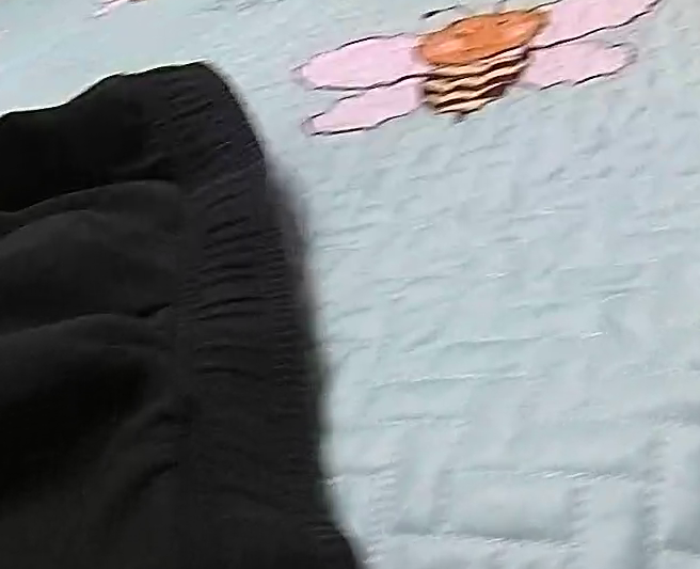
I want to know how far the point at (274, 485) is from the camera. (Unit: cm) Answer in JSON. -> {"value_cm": 15.6}
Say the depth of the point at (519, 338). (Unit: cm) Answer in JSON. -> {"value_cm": 20.9}
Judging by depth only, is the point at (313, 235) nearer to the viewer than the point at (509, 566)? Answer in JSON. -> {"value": false}
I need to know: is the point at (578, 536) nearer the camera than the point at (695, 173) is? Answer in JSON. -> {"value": true}
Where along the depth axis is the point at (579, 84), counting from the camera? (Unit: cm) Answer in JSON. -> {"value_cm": 31.0}
